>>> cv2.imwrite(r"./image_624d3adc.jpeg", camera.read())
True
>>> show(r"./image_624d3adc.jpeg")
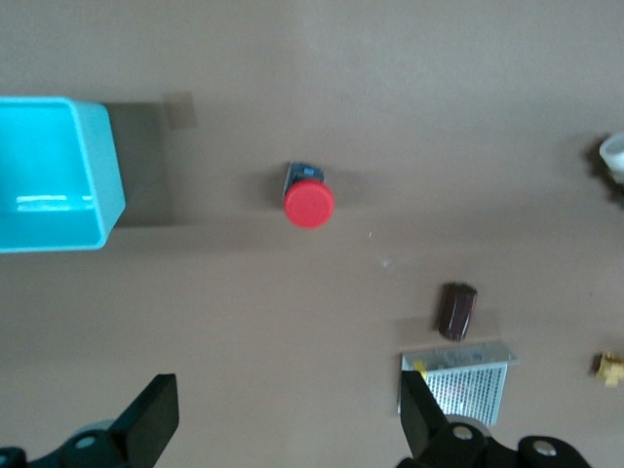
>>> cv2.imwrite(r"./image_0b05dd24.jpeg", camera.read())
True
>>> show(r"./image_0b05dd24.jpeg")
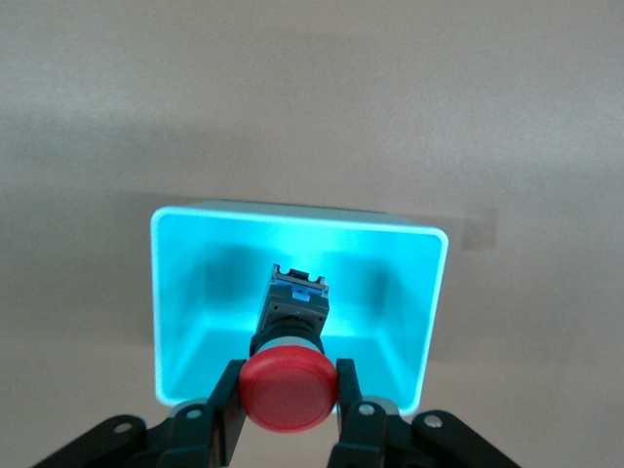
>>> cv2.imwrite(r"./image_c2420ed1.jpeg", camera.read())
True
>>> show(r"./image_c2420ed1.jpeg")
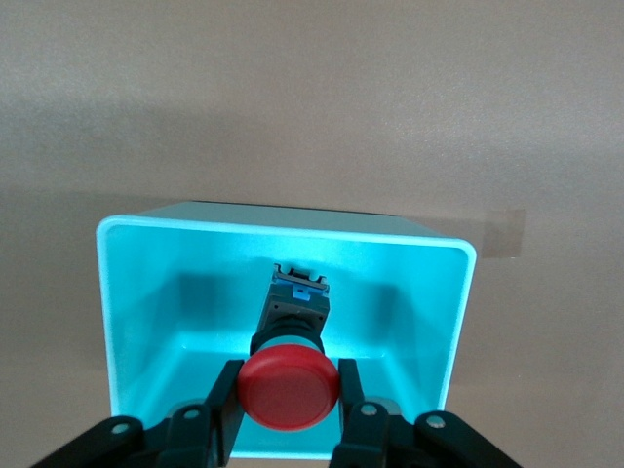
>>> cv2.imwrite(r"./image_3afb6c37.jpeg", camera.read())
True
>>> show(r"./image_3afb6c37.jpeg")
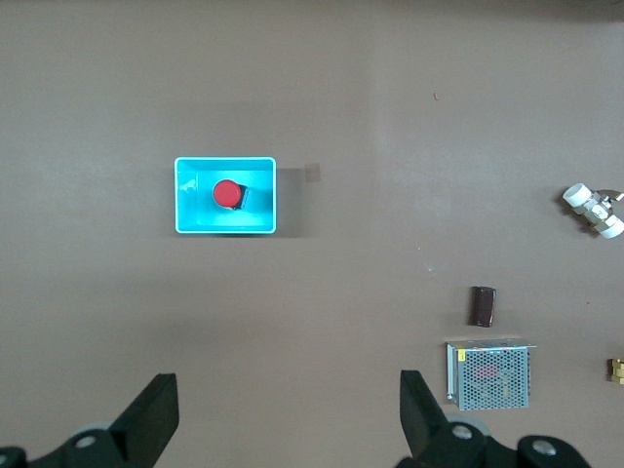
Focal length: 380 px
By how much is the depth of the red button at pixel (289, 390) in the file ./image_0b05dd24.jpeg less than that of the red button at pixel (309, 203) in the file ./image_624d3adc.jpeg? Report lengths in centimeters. 15
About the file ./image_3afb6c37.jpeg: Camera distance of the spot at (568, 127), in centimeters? 60
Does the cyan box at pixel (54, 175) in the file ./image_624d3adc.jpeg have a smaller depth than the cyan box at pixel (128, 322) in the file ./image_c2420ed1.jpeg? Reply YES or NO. NO.
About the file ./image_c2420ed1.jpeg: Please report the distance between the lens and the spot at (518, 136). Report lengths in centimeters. 20
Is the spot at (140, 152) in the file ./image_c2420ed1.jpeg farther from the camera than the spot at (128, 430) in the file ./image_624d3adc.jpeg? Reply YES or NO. YES.
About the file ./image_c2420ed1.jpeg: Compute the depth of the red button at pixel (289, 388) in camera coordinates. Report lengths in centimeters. 13
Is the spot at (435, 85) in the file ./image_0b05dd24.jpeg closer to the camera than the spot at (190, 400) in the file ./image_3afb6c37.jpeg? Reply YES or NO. YES.
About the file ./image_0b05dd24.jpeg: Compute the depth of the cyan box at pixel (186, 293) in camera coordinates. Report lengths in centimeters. 22
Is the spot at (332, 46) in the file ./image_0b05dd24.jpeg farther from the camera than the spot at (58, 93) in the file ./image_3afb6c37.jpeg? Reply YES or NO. NO.
